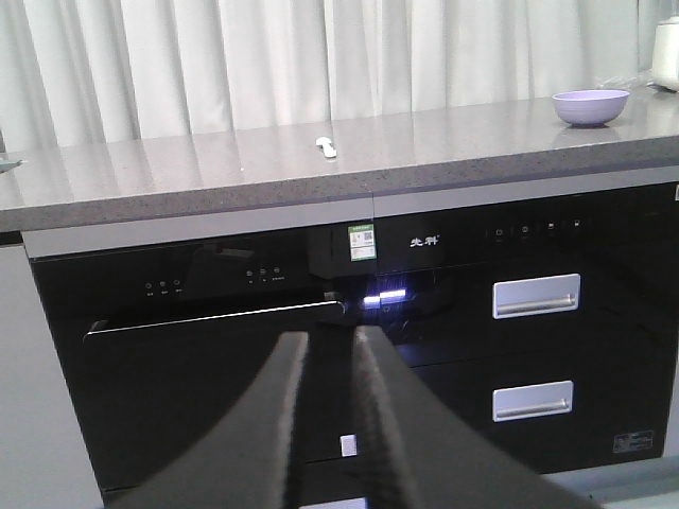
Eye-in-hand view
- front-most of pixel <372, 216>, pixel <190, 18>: Pixel <372, 216>.
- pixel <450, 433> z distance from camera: 77 millimeters.
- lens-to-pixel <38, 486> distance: 1046 millimeters.
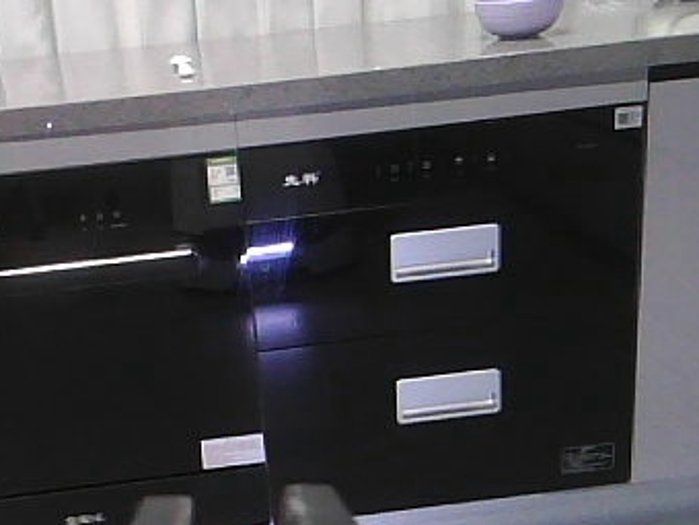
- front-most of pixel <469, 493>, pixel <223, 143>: Pixel <223, 143>.
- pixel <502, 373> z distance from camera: 1631 millimeters.
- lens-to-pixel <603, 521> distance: 1761 millimeters.
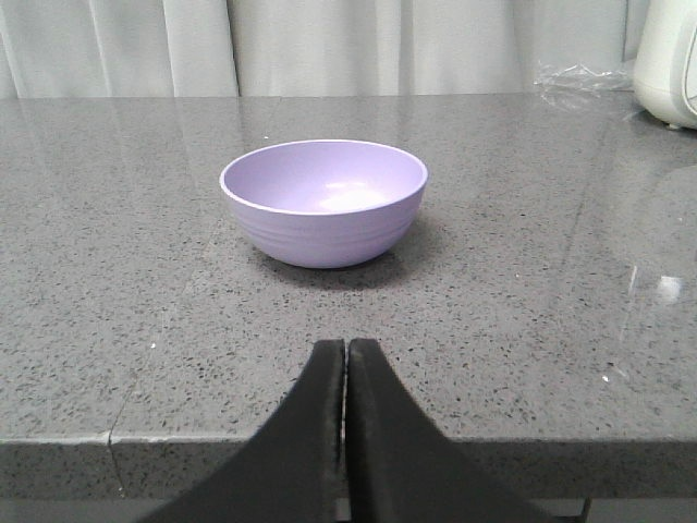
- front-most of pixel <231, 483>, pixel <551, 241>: Pixel <231, 483>.
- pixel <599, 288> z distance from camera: 335 millimeters.
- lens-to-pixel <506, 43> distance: 780 millimeters.
